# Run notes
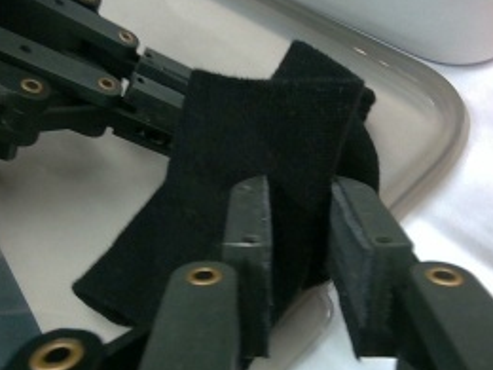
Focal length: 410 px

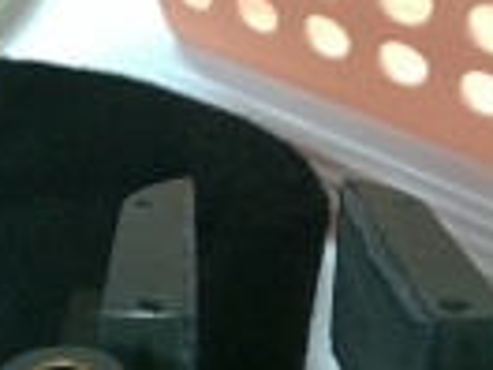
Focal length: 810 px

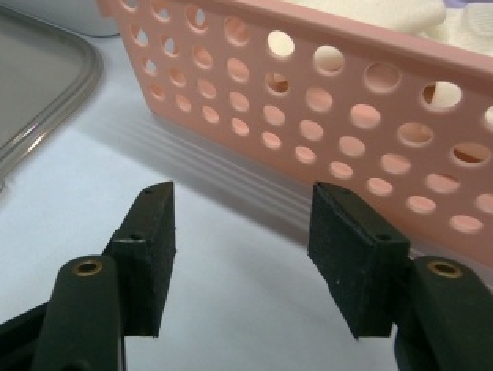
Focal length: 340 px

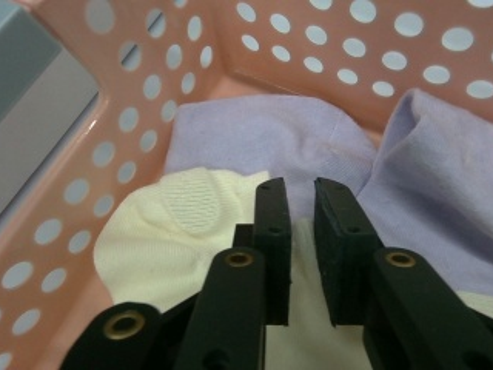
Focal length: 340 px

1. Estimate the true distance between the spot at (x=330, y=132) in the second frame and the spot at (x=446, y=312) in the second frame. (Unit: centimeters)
9.1 cm
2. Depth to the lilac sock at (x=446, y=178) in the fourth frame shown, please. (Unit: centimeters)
9.5 cm
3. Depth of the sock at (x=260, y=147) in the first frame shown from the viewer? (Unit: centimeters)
9.7 cm
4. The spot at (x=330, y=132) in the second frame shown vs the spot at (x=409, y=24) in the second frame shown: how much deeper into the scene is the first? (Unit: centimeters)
3.0 cm
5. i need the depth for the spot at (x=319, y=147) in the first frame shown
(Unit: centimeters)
8.9 cm
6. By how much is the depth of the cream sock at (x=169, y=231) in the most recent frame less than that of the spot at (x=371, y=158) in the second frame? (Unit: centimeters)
3.5 cm
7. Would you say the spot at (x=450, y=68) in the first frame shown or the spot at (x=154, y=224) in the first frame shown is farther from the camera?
The spot at (x=450, y=68) in the first frame shown
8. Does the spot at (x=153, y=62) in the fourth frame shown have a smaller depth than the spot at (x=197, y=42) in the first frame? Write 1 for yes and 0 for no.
1
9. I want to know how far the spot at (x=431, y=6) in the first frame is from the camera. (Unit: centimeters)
15.0 cm
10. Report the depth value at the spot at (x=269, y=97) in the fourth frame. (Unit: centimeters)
13.7 cm
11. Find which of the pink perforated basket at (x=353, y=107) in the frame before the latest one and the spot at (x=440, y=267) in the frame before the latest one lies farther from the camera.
The pink perforated basket at (x=353, y=107) in the frame before the latest one
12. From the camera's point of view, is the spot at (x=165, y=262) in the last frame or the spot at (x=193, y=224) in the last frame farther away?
The spot at (x=193, y=224) in the last frame
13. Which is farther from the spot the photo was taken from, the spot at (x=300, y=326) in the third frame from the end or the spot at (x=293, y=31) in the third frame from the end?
The spot at (x=293, y=31) in the third frame from the end
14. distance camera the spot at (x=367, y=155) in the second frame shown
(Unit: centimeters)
15.9 cm
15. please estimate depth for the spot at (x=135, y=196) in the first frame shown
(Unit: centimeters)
17.1 cm
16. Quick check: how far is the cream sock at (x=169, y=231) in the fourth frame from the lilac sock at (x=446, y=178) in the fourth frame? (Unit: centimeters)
9.3 cm
